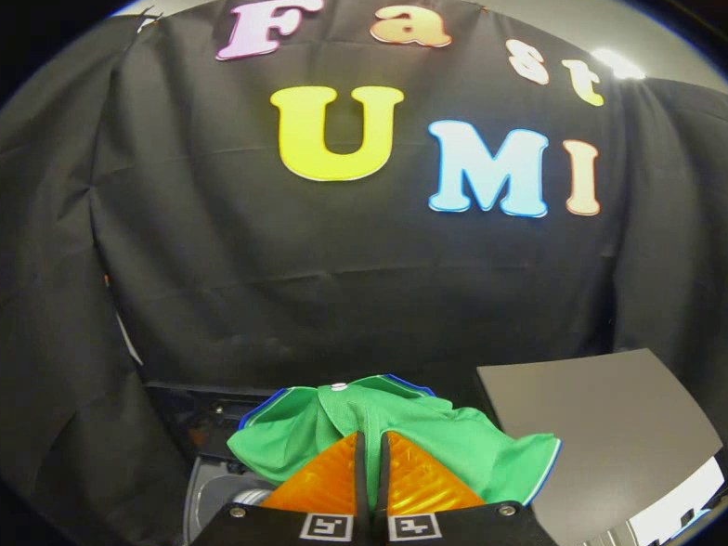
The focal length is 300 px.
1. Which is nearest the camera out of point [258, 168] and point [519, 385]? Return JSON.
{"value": "point [519, 385]"}
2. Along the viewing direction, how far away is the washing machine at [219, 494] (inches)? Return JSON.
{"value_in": 12.8}
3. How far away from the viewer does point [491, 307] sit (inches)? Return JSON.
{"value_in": 33.4}
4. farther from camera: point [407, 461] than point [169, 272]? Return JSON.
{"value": false}
